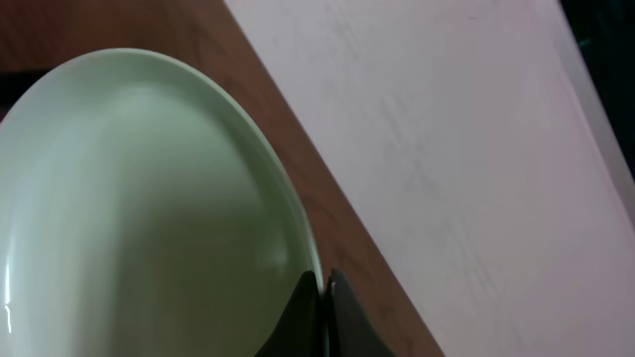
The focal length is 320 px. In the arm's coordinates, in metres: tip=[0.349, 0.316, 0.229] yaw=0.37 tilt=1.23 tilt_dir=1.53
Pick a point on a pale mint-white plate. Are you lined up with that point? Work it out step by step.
Pale mint-white plate: pixel (157, 246)
Going straight down, the gripper lands at: (251, 309)
Gap right in the picture ≈ -0.025 m
Gap up in the picture ≈ 0.025 m
Picture right, in the arm's axes = (cos(yaw), sin(yaw)) = (cos(0.37), sin(0.37)) = (0.932, 0.362)
Picture up, in the arm's axes = (-sin(yaw), cos(yaw)) = (-0.362, 0.932)
Move = gap right × picture right + gap up × picture up = -0.025 × (0.932, 0.362) + 0.025 × (-0.362, 0.932) = (-0.032, 0.014) m
New position = tip + move = (0.349, 0.316) + (-0.032, 0.014) = (0.317, 0.330) m
Length of the move = √((-0.032)² + 0.014²) = 0.035 m
Lined up (within 0.02 m)? 0.035 ≥ 0.02, so no
